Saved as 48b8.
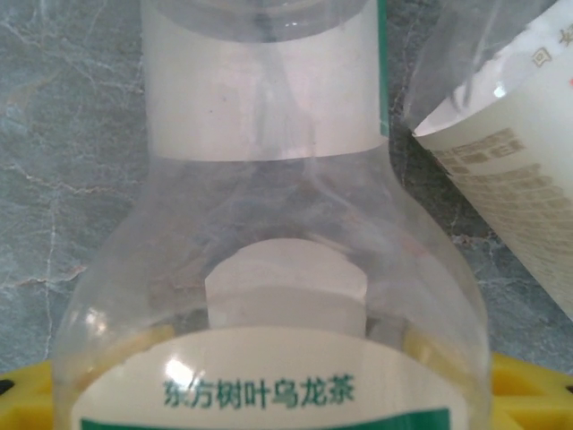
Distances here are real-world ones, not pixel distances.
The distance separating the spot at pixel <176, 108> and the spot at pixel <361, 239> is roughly 6 cm.
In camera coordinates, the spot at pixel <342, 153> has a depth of 9 cm.
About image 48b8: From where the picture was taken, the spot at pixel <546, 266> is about 8 cm away.
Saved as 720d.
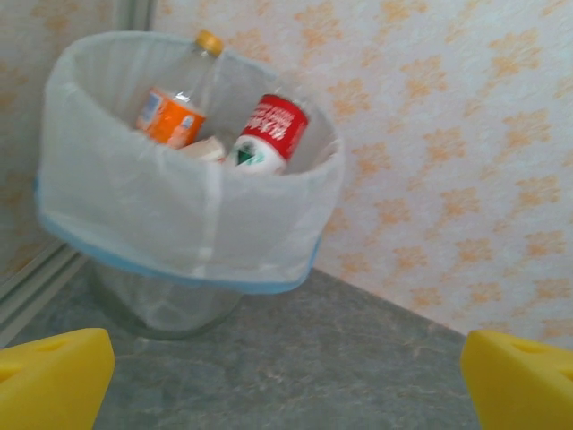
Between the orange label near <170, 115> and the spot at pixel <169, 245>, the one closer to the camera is the spot at pixel <169, 245>.
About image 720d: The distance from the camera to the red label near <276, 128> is 35 cm.
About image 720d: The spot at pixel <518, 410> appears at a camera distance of 7 cm.
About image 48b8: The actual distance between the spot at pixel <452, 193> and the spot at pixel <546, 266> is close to 3 cm.
